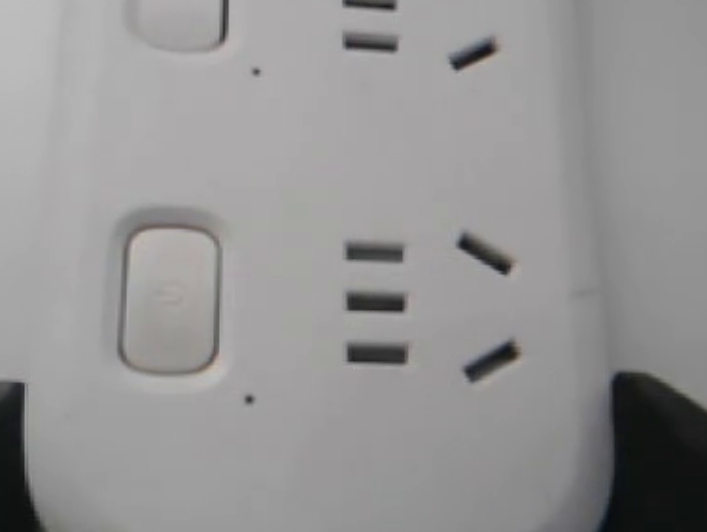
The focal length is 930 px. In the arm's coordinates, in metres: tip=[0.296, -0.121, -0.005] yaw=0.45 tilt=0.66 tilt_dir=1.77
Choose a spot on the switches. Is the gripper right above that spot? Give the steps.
Switches: at (172, 298)
Spot straight below the gripper: (321, 484)
Error right in the image ≈ -0.020 m
Error up in the image ≈ 0.021 m
Image right, in the arm's axes = (cos(yaw), sin(yaw)) = (cos(0.45), sin(0.45)) = (0.900, 0.435)
Image up, in the arm's axes = (-sin(yaw), cos(yaw)) = (-0.435, 0.900)
Move = error right × image right + error up × image up = -0.020 × (0.900, 0.435) + 0.021 × (-0.435, 0.900) = (-0.027, 0.010) m
New position = tip + move = (0.296, -0.121) + (-0.027, 0.010) = (0.269, -0.111) m
Length of the move = √((-0.027)² + 0.010²) = 0.029 m
Lined up (within 0.02 m)? 0.029 ≥ 0.02, so no
